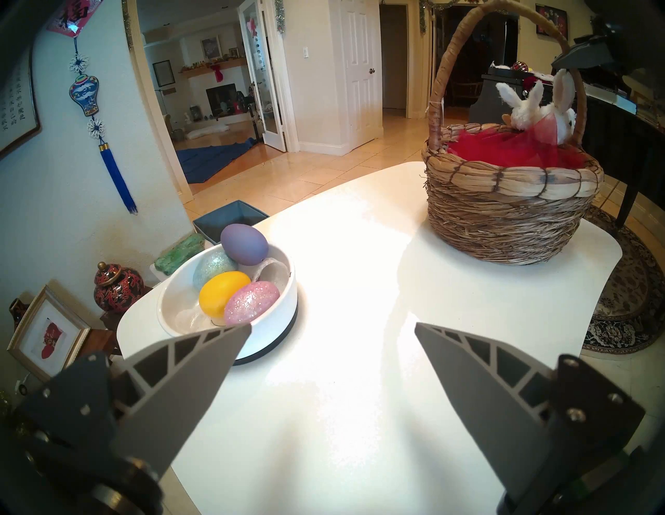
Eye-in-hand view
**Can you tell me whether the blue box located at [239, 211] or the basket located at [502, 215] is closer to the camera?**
basket

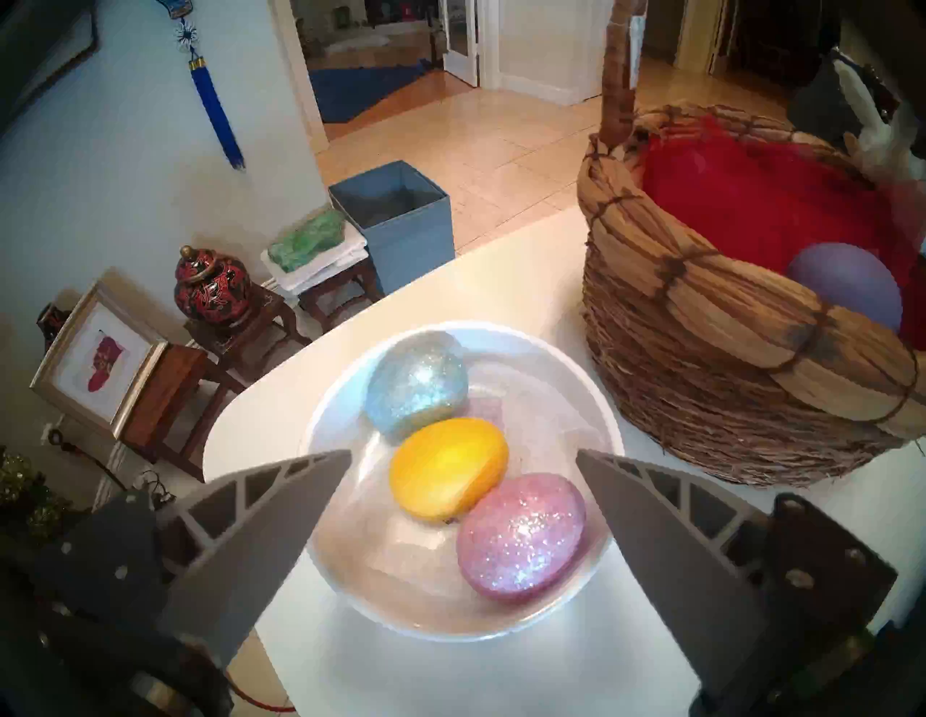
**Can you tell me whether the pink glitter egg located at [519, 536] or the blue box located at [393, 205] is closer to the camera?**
pink glitter egg

